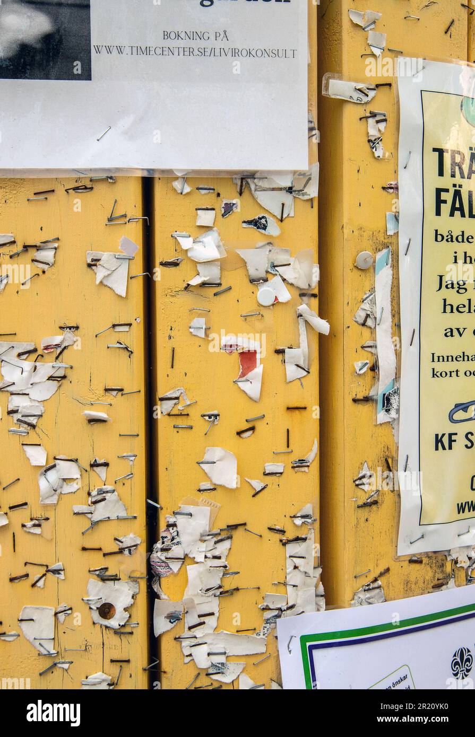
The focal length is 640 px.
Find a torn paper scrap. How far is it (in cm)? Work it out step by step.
Location: (386, 340)
Edges: (382, 251), (387, 421)
Size in pixels = sqrt((387 - 382)^2 + (421 - 251)^2) = 170 px
Actual size ≈ 10.3 cm
Distance = focal length * actual size / size in pixels = 640 * 10.3 / 170 = 38.8 cm
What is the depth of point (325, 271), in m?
0.40
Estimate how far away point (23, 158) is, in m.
0.35
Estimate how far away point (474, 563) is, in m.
0.41
